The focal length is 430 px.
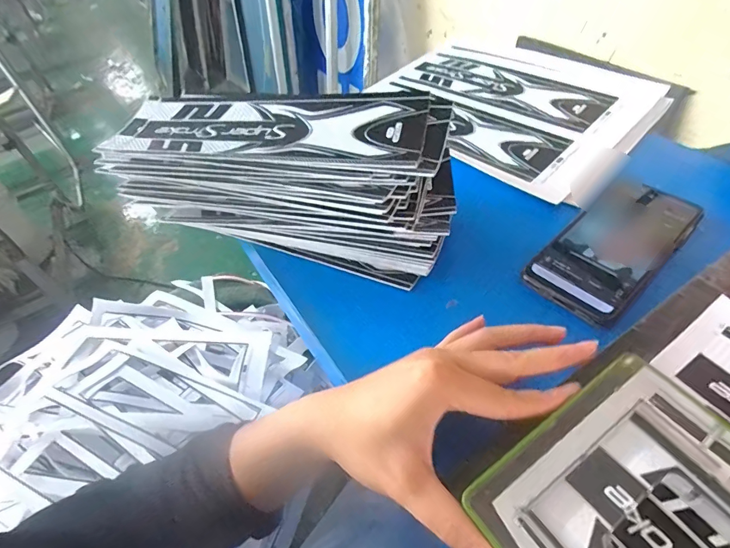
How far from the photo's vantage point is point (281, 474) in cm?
28.8

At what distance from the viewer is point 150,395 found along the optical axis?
613mm

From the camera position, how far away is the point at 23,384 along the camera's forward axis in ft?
2.05

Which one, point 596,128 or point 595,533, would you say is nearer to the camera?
point 595,533

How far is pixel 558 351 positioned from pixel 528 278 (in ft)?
0.35

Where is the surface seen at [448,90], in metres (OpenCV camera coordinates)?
(0.113, -0.248, 0.577)

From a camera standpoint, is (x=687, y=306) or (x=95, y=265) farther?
(x=95, y=265)

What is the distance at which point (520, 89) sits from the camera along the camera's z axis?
1.802 feet

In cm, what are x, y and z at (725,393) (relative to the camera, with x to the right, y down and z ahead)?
(22.0, 7.3, 26.0)

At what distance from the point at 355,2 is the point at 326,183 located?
155.3 centimetres

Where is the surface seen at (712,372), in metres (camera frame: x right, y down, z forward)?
(0.219, 0.062, 0.269)

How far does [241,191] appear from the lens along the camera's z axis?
1.221 ft

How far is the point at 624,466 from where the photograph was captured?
226mm

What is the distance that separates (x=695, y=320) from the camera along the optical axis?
29.3 centimetres

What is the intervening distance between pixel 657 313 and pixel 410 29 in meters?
1.55

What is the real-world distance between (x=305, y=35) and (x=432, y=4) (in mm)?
763

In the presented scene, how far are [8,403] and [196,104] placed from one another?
0.52 meters

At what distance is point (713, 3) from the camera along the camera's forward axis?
32.21 inches

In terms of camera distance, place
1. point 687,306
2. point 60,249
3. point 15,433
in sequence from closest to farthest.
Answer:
point 687,306 < point 15,433 < point 60,249

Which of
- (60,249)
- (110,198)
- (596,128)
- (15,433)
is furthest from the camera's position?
(110,198)

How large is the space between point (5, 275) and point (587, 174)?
239.4 cm

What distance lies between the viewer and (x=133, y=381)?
0.63 meters

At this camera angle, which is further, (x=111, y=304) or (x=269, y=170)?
(x=111, y=304)
